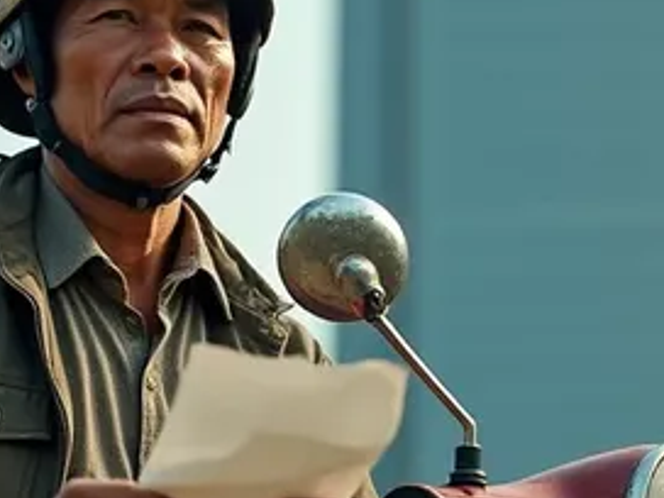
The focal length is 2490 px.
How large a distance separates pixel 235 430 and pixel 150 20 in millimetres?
700

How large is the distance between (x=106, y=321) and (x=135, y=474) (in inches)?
6.0

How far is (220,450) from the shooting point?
5.07ft

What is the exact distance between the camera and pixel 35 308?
2.08 meters

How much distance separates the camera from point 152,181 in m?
2.16

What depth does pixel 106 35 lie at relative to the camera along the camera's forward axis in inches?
84.3

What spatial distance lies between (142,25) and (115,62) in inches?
1.7

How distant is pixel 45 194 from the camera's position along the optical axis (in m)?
2.23

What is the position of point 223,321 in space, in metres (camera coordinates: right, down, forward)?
(-0.10, 0.07, 2.29)

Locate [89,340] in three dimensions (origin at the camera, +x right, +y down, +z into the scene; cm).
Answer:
(-21, 8, 215)

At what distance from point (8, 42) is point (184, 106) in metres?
0.19

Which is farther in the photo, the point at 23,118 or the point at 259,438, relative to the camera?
the point at 23,118

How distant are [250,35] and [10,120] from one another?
24 cm

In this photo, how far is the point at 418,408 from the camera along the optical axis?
5719 cm

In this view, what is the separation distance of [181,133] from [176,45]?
0.08 m

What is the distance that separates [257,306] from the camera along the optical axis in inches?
91.4

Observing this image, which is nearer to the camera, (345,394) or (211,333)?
(345,394)

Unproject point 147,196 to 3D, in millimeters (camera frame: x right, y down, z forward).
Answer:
(-160, -45, 2172)

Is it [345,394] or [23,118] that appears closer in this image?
[345,394]

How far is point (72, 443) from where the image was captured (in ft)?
6.69

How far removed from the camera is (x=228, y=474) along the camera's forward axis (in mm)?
1564
